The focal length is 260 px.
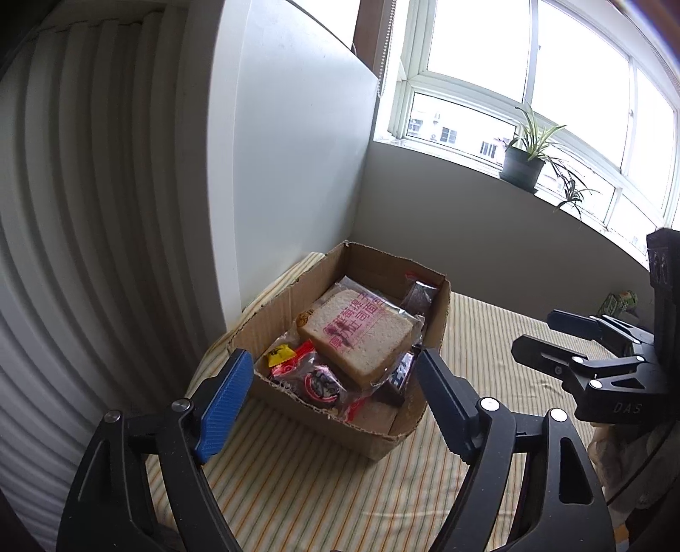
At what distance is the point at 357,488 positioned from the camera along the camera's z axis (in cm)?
16.6

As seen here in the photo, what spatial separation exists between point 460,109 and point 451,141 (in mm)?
208

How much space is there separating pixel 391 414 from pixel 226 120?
298 mm

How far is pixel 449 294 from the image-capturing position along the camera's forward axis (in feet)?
1.02

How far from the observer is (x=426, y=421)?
226mm

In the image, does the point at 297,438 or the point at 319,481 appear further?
the point at 297,438

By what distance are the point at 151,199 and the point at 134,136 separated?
2.87 inches

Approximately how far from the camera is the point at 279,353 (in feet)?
0.79

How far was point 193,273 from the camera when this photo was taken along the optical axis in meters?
0.24

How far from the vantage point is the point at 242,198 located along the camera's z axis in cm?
23.7

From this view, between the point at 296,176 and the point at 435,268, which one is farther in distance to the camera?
the point at 435,268

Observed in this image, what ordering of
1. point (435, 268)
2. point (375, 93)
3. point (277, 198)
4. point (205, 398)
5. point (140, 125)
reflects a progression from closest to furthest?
1. point (205, 398)
2. point (140, 125)
3. point (277, 198)
4. point (375, 93)
5. point (435, 268)

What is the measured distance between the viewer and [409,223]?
0.79m

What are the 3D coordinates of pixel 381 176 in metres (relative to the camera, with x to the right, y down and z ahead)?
(0.140, -0.319, 0.738)

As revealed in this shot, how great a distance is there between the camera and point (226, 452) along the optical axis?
6.85 inches

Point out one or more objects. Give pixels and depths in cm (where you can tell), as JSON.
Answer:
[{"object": "bagged sliced bread", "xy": [361, 336], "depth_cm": 24.9}, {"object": "window", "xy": [531, 77]}, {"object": "cardboard box", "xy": [374, 433], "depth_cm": 15.5}]

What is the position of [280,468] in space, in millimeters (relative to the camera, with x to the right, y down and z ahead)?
(-45, 155, 173)

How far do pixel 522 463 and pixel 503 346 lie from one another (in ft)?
0.61
